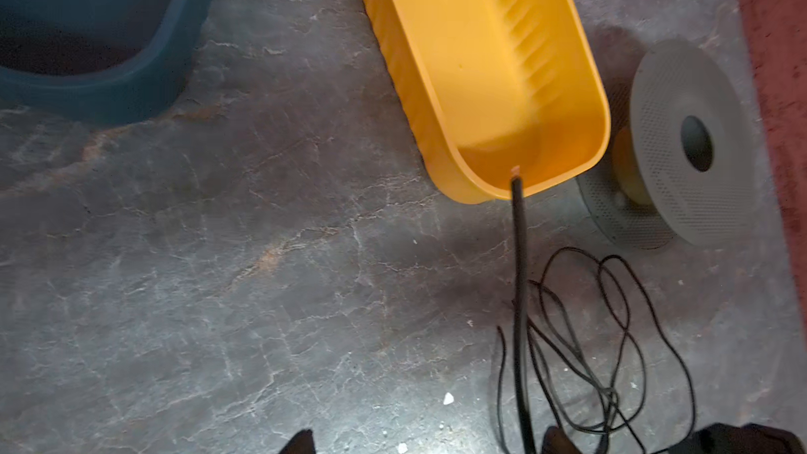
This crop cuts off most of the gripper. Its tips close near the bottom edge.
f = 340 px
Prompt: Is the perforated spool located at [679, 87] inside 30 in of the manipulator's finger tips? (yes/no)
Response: Yes.

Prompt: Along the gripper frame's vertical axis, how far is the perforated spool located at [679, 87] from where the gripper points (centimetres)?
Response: Up 7.7 cm.

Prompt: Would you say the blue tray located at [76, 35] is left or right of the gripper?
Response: Left.

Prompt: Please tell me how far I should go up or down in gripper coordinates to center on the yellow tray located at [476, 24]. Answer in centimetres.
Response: Up 12.7 cm.

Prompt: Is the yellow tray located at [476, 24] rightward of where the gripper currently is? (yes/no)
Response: Yes.

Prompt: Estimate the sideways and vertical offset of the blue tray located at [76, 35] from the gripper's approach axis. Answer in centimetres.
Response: Left 20.4 cm; up 10.7 cm.

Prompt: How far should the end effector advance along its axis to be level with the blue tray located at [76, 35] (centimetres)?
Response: 17.3 cm.

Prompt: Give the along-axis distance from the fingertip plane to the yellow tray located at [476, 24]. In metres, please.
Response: 0.317 m.

